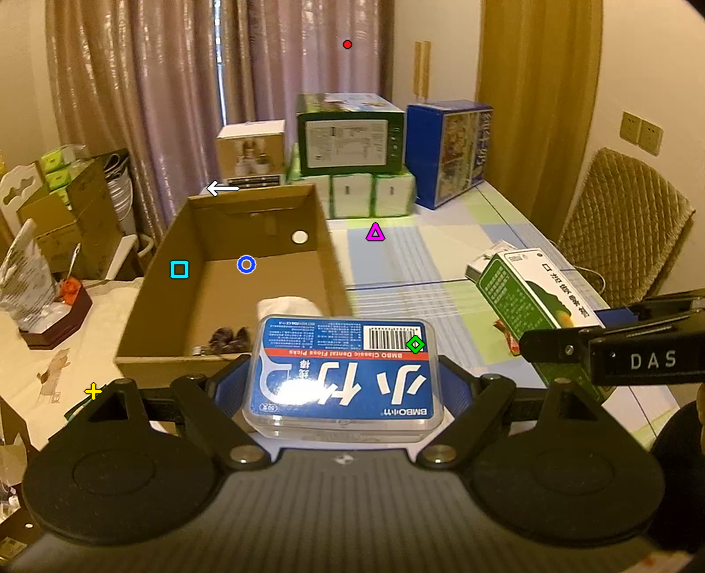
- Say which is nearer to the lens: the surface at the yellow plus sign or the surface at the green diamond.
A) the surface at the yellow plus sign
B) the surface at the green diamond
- B
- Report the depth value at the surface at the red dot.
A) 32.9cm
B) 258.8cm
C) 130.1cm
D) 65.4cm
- C
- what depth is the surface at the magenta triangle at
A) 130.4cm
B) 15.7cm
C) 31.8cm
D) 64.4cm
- D
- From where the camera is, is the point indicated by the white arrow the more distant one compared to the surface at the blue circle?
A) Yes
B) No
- A
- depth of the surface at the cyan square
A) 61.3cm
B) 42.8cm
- B
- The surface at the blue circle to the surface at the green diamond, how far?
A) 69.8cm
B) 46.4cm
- B
